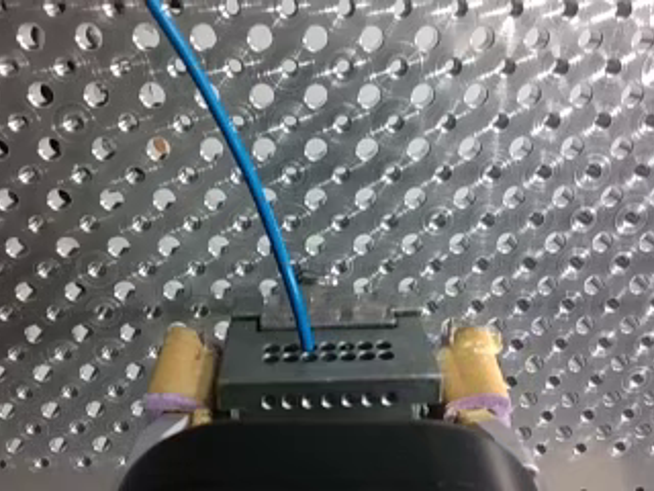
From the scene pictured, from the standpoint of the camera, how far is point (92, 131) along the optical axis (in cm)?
22.9

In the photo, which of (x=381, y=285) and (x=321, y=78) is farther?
(x=381, y=285)

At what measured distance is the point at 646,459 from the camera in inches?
11.99

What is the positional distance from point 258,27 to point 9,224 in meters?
0.12

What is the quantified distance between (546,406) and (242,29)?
213 mm

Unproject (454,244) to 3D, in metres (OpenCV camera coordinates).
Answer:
(0.053, 0.000, 0.254)

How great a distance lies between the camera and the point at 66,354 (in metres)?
0.26

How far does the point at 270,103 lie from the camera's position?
0.749ft

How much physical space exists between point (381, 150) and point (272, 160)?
0.04 metres

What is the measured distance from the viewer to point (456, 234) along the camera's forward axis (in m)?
0.25

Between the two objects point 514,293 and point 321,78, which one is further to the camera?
point 514,293

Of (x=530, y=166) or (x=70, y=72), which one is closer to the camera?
(x=70, y=72)

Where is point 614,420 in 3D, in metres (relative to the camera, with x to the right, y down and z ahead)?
(0.137, 0.083, 0.294)

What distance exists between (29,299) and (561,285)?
223 mm

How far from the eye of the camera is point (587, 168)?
0.24 metres

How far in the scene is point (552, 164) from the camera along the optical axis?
0.24m

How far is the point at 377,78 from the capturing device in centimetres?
22.7

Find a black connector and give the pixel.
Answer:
[325,379]
